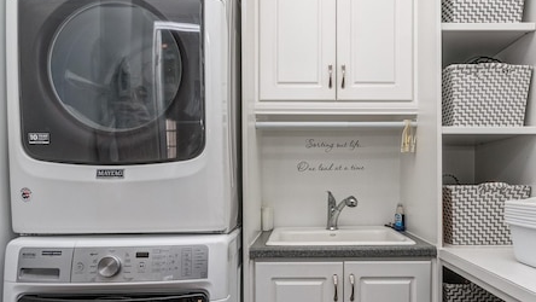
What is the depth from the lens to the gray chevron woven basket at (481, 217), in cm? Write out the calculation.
Edge pixels: (441, 195), (531, 195)
Real size parallel to the image plane: about 40.1 cm
Apparent size = 531 - 441 = 90 px
Focal length: about 390 px
Distance = focal length * real size / apparent size = 390 * 40.1 / 90 = 173.8 cm
